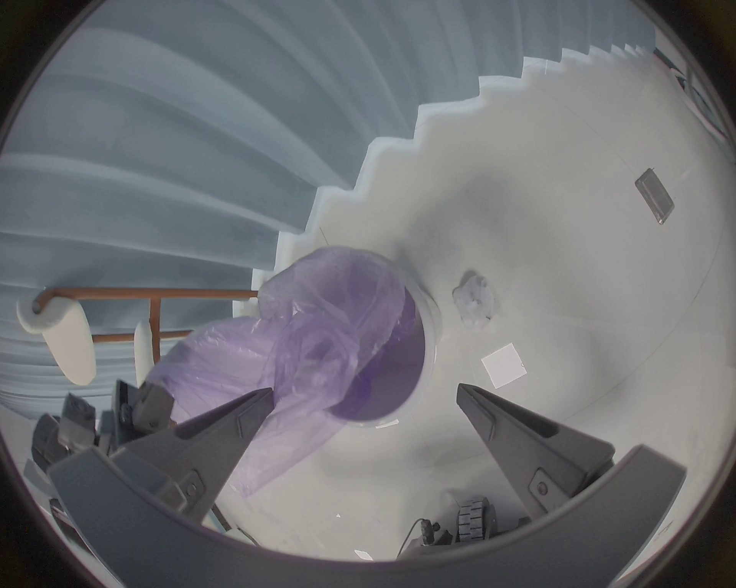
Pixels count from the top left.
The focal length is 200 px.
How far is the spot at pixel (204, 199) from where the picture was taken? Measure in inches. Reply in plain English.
12.4 inches.
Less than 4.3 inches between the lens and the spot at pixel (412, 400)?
no
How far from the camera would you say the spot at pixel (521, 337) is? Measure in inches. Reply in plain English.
12.8 inches.
